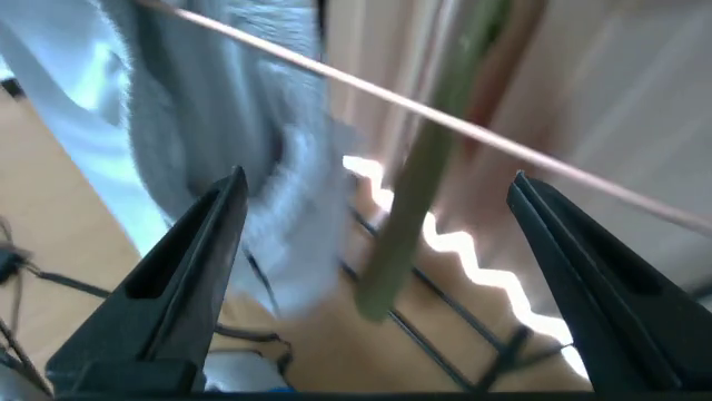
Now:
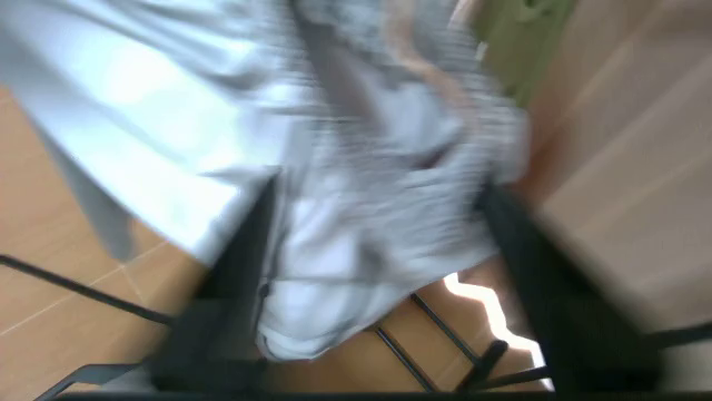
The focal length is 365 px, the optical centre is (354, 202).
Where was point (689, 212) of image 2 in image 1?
[691, 178]
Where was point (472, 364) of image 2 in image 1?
[496, 352]
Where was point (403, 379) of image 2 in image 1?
[429, 369]
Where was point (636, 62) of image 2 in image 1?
[619, 37]
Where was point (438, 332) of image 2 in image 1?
[461, 321]
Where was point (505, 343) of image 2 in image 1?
[529, 329]
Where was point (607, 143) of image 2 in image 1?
[603, 118]
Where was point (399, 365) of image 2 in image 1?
[424, 355]
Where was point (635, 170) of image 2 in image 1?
[633, 143]
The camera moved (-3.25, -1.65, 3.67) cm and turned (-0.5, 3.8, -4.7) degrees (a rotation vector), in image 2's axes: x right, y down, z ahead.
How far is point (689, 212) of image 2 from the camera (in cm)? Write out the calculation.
Match in image 1: (691, 178)
Lens distortion: small
With the camera's turn undone = (691, 178) rotated by (0.5, -3.8, 4.7) degrees = (650, 201)
Shift in x = 650 - 689 = -39 px
Pixels from centre = 650 - 354 = 296 px
Depth = (focal length * move right - pixels from centre * move ahead) / shift = (365 * (-3.25) - 296 * 3.67) / (-39) = (-1186.25 - 1086.32) / (-39) = -2272.57 / (-39) = 58.3 cm
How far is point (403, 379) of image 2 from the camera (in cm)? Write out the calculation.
Match in image 1: (429, 369)
Lens distortion: small
With the camera's turn undone = (429, 369) rotated by (0.5, -3.8, 4.7) degrees = (390, 368)
Shift in x = 390 - 403 = -13 px
Pixels from centre = 390 - 354 = 36 px
Depth = (focal length * move right - pixels from centre * move ahead) / shift = (365 * (-3.25) - 36 * 3.67) / (-13) = (-1186.25 - 132.12) / (-13) = -1318.37 / (-13) = 101.4 cm
